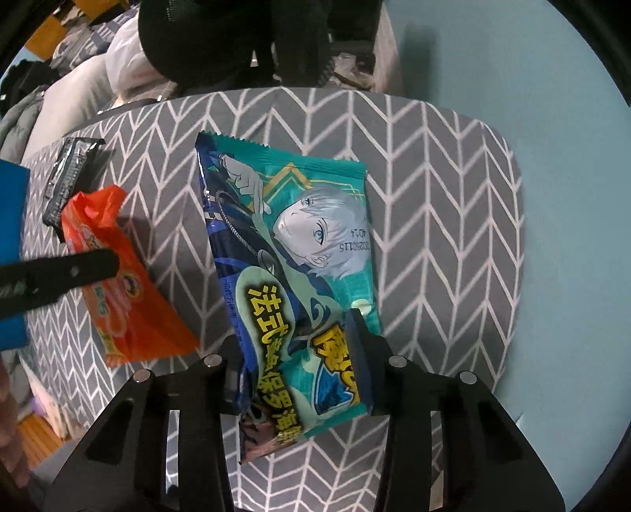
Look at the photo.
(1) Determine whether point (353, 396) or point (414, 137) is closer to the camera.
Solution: Point (353, 396).
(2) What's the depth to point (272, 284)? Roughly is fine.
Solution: Around 10 cm.
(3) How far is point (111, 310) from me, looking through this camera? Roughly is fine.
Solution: Around 13 cm.
